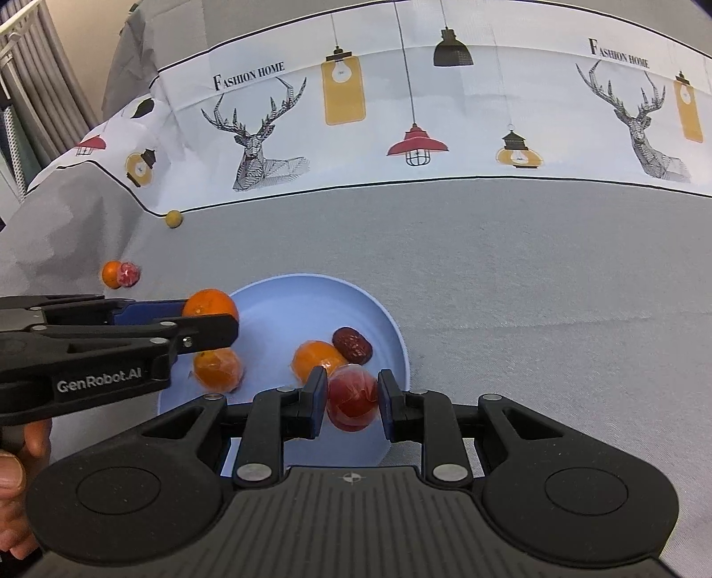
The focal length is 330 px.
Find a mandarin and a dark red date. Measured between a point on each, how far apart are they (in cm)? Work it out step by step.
Mandarin: pixel (208, 303), depth ≈ 17.6 cm
Dark red date: pixel (352, 344), depth ≈ 23.4 cm
Offset across the image ≈ 8.6 cm
Depth offset = 23.4 - 17.6 = 5.8 cm
Distance = √(offset across the image² + depth offset²) = √(8.6² + 5.8²) = 10.4 cm
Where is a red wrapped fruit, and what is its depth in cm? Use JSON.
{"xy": [351, 395], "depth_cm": 13.3}
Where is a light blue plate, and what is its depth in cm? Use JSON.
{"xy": [285, 293], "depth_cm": 28.4}
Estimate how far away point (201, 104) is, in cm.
46.0
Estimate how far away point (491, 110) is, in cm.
37.7
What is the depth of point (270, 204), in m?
0.410
